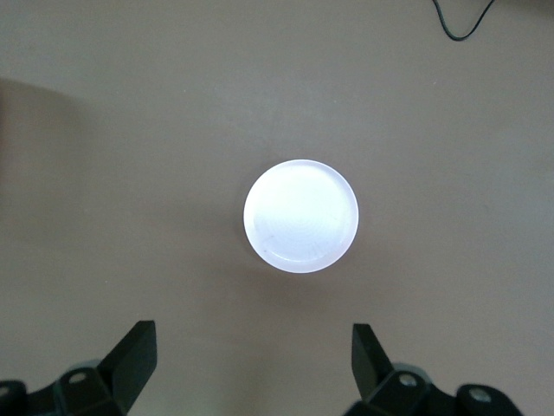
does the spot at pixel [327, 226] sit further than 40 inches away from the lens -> no
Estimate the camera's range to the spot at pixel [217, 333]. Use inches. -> Depth: 23.1 inches.
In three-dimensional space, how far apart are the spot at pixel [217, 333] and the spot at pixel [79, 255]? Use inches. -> Roughly 10.8 inches in a straight line.
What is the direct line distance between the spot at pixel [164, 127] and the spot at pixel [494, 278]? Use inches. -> approx 24.1 inches
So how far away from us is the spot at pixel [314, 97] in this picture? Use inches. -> Somewhere near 21.1 inches.
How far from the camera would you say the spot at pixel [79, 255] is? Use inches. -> Somewhere near 22.4 inches.
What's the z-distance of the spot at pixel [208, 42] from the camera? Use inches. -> Maybe 20.7 inches.
